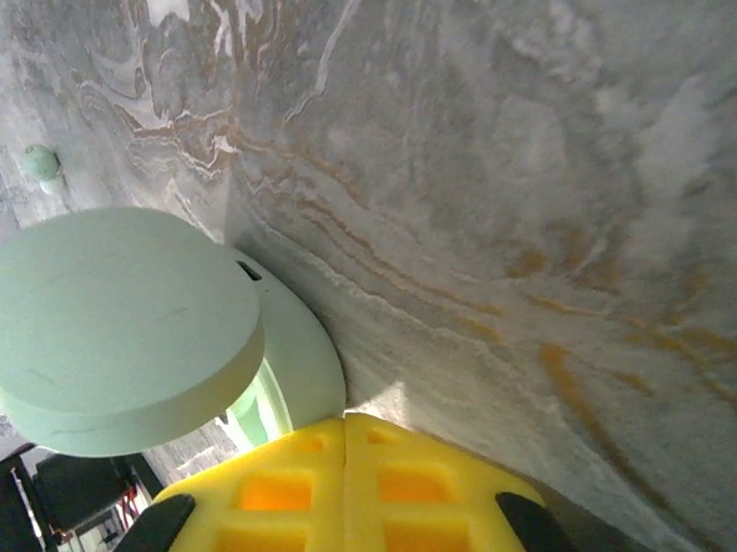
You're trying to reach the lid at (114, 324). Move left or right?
left

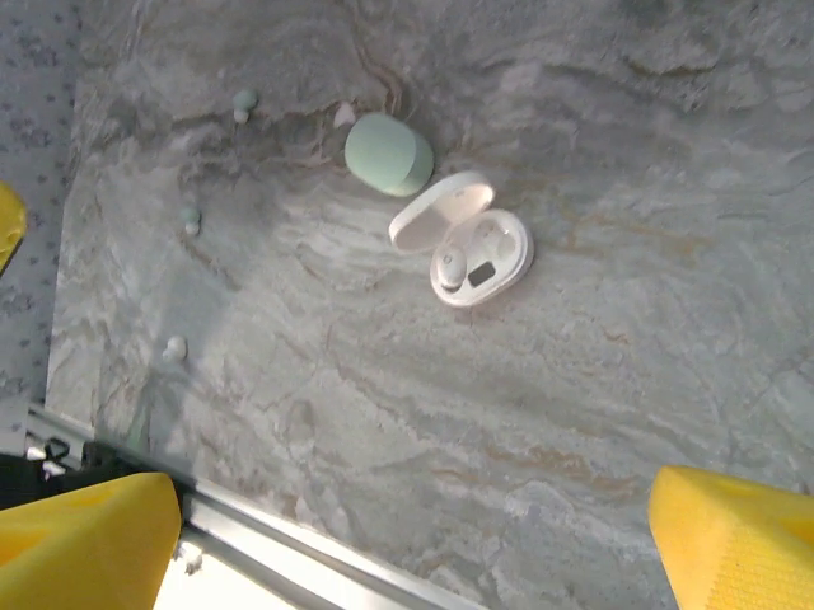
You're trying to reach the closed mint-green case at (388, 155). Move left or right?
left

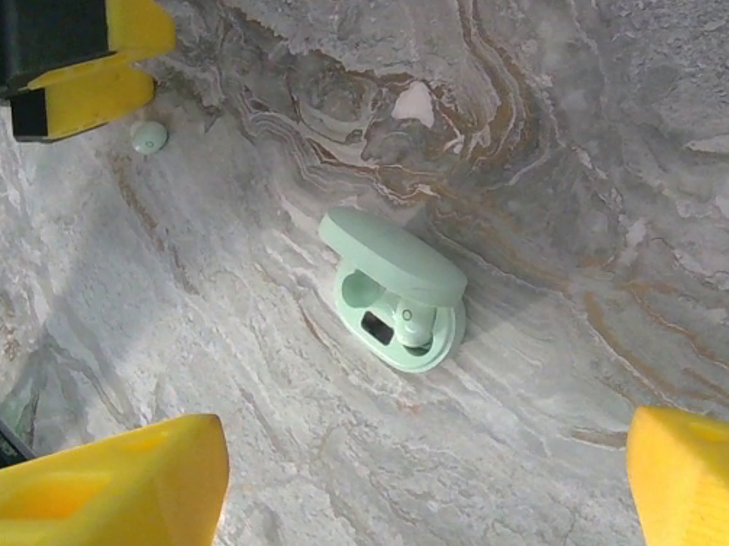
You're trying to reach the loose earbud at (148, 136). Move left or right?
left

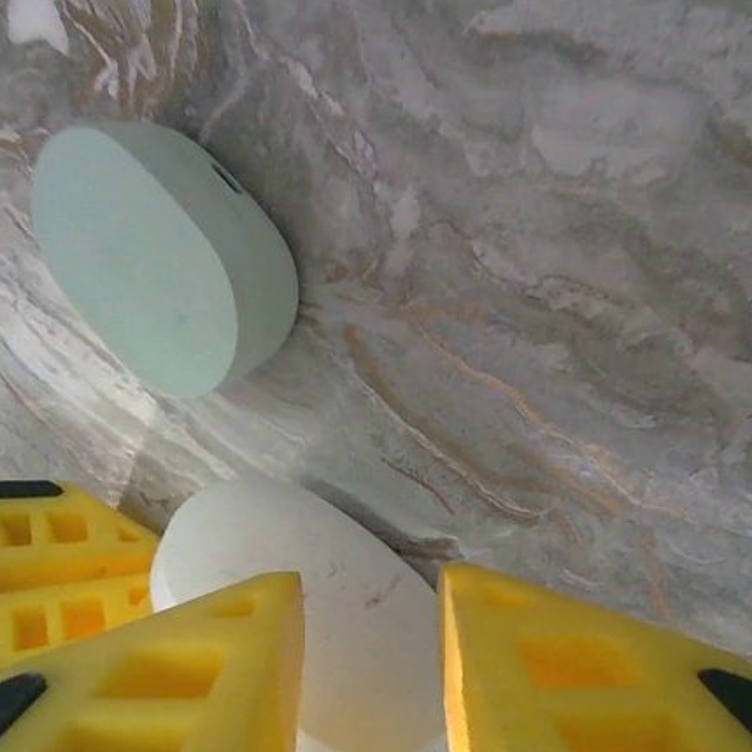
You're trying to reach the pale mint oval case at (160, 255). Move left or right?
left

